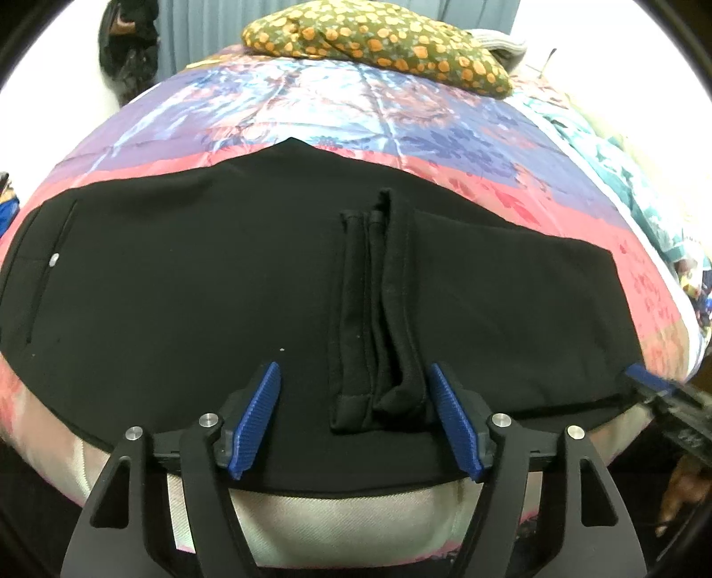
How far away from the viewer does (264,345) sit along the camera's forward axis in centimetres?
11.9

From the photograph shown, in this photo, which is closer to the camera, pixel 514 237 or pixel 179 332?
pixel 179 332

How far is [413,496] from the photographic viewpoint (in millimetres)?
100

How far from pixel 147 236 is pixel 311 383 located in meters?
0.147

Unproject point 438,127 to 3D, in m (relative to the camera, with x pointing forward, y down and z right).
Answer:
(0.380, -0.276, 0.142)

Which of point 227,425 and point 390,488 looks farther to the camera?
point 390,488

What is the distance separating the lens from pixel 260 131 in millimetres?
284

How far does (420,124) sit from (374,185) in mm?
275

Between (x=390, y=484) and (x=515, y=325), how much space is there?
110mm

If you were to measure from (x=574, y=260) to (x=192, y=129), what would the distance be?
475mm

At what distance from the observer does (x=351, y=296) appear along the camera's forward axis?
0.430 feet

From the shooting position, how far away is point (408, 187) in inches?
7.75

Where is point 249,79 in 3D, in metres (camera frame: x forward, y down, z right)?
(0.445, -0.481, -0.232)

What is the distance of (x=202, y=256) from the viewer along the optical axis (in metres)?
0.142

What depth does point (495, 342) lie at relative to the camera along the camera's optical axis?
132 millimetres

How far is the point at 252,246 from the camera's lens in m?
0.149

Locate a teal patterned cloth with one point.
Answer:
(632,178)

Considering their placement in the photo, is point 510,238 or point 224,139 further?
point 224,139

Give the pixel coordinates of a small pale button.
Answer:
(54, 259)
